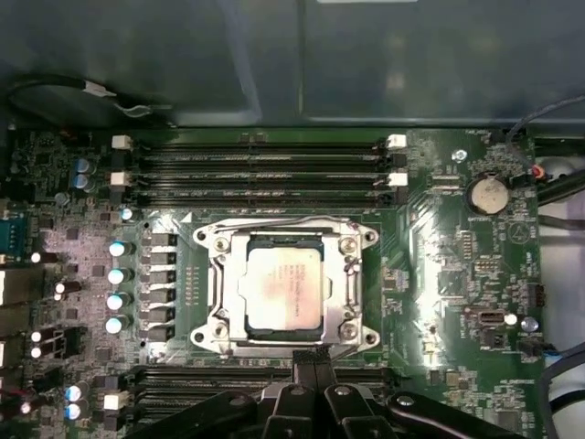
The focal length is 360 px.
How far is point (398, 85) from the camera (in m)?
0.162
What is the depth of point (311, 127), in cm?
20.9
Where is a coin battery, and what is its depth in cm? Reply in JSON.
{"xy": [485, 193], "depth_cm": 19.8}
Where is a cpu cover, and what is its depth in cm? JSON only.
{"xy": [348, 291], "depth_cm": 19.5}
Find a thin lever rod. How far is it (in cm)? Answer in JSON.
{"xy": [283, 223], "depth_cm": 20.1}
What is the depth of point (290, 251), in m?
0.194
